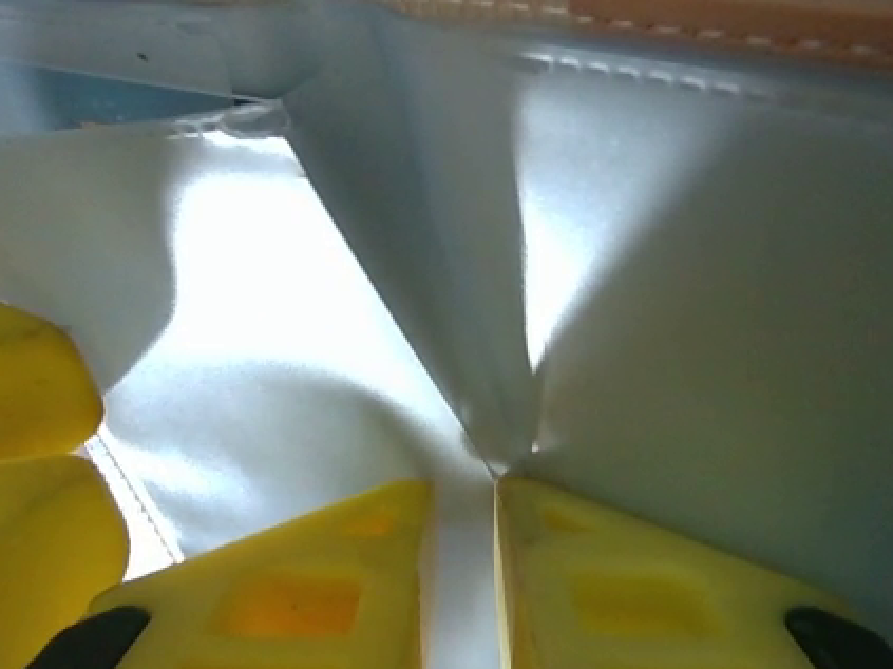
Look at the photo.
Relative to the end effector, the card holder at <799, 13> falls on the right.
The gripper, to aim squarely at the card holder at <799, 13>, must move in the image up.
